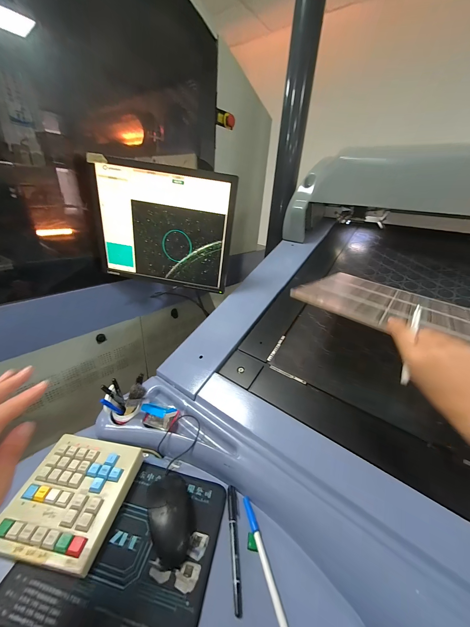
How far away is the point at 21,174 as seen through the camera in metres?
1.299

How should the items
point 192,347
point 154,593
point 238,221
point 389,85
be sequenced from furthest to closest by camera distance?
point 389,85, point 238,221, point 192,347, point 154,593

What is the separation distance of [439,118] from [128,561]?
218.8 centimetres

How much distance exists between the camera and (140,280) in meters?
0.822

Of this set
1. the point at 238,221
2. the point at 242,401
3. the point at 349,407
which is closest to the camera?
the point at 349,407

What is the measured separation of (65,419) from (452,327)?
3.923 ft

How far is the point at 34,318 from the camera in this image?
0.668 m

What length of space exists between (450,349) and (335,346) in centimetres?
24.0

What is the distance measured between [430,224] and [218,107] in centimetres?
85.6

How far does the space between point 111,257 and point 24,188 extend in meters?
1.101

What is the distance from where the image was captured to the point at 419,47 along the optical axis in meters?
1.241

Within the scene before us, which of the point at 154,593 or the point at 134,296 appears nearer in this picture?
the point at 154,593

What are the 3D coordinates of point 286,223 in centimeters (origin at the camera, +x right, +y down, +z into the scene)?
(17.8, -31.1, 81.7)

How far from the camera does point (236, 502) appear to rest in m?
0.392

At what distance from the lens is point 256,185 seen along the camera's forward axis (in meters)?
1.181

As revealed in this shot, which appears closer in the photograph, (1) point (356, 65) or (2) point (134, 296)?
(2) point (134, 296)

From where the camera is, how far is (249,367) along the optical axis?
52.1 cm

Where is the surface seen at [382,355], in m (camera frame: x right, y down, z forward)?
(0.294, 0.083, 0.469)

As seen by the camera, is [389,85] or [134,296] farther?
[389,85]

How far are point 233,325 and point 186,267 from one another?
0.223 meters

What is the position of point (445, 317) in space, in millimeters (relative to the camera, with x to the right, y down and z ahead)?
(405, 7, 453)

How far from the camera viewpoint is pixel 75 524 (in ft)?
1.112

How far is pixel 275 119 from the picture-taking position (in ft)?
3.537
